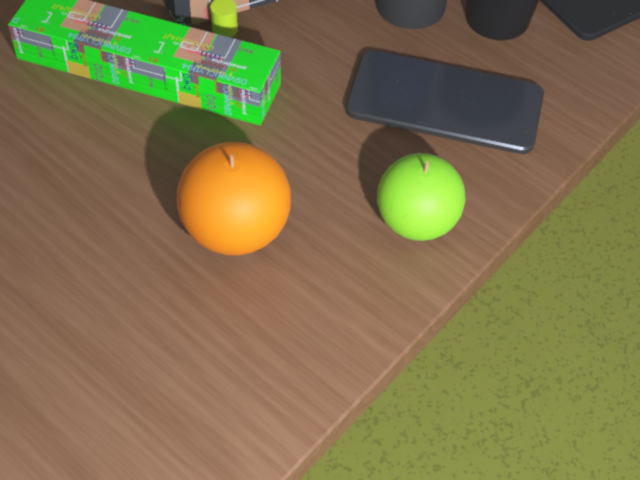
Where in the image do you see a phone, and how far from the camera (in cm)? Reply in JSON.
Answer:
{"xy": [446, 101], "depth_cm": 84.0}

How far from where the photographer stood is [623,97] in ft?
2.818

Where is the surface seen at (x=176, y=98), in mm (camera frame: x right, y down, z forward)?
(-112, -111, 836)

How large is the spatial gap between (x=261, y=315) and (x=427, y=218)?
132mm

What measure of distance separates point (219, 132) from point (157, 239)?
0.109 meters

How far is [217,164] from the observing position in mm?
715

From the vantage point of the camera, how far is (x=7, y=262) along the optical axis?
751 mm

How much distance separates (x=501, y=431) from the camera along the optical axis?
1405 mm

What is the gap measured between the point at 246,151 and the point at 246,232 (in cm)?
5.6

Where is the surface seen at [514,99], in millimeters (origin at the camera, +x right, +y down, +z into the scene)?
(153, -111, 843)

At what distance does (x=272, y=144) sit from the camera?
820 mm

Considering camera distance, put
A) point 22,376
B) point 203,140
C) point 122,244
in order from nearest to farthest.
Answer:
1. point 22,376
2. point 122,244
3. point 203,140

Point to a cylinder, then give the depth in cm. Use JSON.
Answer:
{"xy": [224, 17], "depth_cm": 86.4}

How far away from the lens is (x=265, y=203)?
0.713 m

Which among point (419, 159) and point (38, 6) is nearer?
point (419, 159)

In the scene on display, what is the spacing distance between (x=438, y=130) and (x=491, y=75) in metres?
0.074

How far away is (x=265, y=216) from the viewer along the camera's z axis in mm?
715

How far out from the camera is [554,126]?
0.839 meters

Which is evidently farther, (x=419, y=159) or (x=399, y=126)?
(x=399, y=126)
